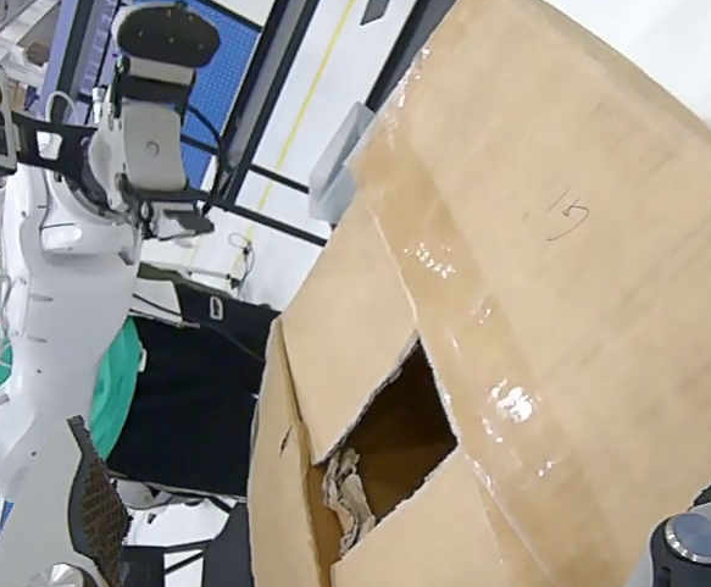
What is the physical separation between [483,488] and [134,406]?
2.676 ft

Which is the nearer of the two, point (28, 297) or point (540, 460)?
point (540, 460)

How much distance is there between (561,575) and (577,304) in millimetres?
81

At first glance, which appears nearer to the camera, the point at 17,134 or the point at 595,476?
the point at 595,476

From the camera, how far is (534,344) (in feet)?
0.616

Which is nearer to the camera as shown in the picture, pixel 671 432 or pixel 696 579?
pixel 696 579

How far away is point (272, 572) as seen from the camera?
12.27 inches

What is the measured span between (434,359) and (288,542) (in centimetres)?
14.0

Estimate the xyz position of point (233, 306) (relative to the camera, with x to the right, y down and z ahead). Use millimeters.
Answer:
(-198, 23, 945)

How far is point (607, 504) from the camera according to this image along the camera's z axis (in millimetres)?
145

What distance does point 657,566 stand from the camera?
6.5 centimetres

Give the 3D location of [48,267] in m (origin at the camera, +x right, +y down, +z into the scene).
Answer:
(-0.271, -0.021, 0.545)

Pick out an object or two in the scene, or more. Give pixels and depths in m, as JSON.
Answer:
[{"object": "box", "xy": [646, 253], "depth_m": 0.158}]

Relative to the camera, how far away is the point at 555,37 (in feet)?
0.728

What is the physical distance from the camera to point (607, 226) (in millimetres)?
174

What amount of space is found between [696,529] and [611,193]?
130mm

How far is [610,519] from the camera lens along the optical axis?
0.143m

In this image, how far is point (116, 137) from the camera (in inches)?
16.13
